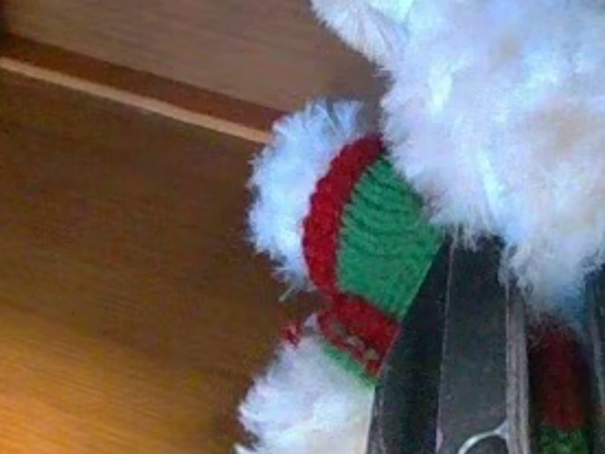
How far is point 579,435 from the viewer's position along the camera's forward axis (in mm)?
82

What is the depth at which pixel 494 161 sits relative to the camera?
9.1cm

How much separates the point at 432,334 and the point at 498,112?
25 mm

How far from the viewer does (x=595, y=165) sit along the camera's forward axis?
88 mm

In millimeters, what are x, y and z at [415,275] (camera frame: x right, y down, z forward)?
(14, 6, 105)

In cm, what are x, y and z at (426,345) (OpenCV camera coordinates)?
(1.2, 1.1, 8.3)

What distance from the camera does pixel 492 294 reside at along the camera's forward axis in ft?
0.283

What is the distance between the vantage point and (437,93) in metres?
0.096

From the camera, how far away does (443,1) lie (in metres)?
0.096

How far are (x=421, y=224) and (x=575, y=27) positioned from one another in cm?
3.0

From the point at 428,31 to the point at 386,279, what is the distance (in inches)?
1.29

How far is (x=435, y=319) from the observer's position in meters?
0.086

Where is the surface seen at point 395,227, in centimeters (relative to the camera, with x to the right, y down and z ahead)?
(1.2, 0.0, 11.0)

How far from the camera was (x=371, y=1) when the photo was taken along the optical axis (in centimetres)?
10.1

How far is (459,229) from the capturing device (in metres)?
0.097
